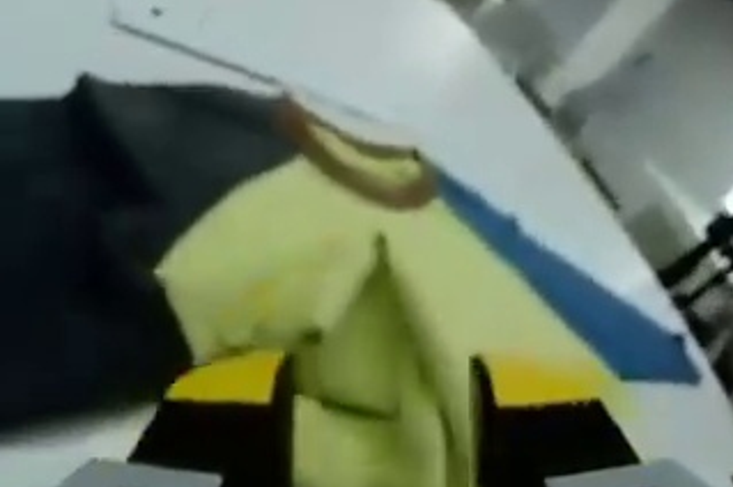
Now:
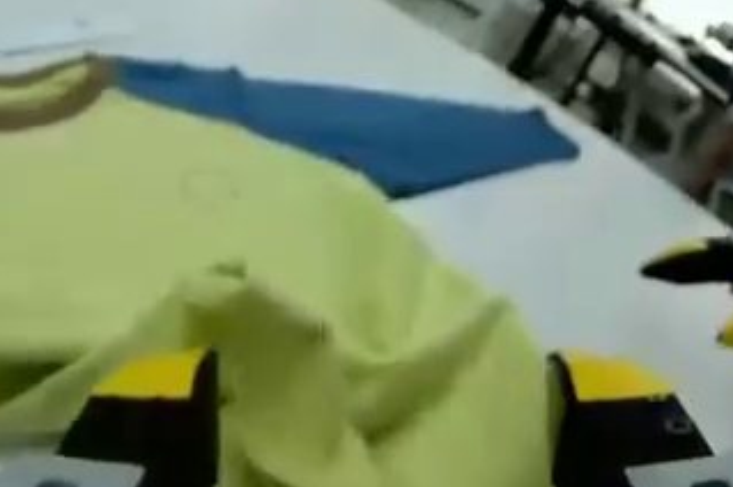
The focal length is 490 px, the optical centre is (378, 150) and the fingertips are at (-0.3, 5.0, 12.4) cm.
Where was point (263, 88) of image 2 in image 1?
[528, 245]
